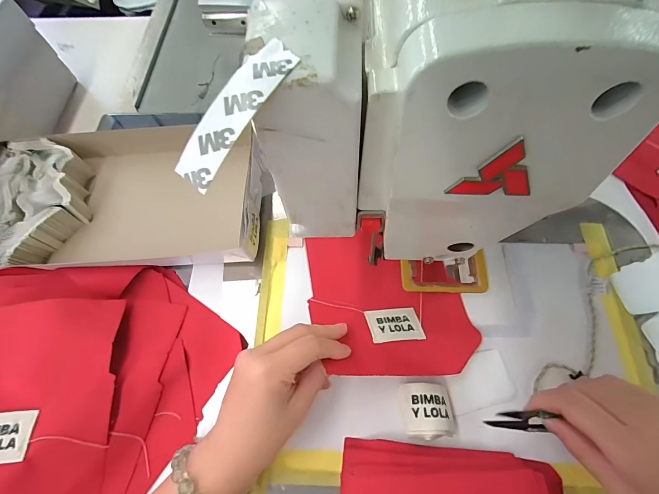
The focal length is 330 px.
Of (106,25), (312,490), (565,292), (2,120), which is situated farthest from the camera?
(106,25)

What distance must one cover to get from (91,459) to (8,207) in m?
0.28

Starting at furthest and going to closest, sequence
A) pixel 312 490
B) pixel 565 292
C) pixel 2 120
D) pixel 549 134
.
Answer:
pixel 2 120 → pixel 565 292 → pixel 312 490 → pixel 549 134

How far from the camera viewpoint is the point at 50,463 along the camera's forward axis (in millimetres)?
252

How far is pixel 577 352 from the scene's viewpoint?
30.1cm

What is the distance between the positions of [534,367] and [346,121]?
11.49 inches

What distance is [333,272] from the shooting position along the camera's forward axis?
33.6 cm

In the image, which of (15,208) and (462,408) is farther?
(15,208)

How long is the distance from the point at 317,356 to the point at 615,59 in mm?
217

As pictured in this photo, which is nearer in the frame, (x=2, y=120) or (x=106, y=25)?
(x=2, y=120)

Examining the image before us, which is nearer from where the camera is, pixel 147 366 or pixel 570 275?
pixel 147 366

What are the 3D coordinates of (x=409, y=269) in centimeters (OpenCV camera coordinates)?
(7.7, 2.2, 31.6)

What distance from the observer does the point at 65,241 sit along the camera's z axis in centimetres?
37.1

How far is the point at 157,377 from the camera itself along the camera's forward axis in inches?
11.65

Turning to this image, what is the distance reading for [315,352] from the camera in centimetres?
23.9

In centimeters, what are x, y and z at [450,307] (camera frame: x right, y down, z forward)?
(11.7, 5.9, 32.0)

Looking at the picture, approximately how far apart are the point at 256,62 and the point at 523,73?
0.288 feet

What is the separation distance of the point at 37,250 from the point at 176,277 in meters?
0.15

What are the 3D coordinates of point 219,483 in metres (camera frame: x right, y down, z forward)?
(-0.074, 0.159, 0.221)

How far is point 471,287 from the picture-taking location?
0.31 metres

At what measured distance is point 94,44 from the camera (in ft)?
1.82

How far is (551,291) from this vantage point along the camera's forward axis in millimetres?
325

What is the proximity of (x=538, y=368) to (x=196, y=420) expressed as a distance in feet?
1.02
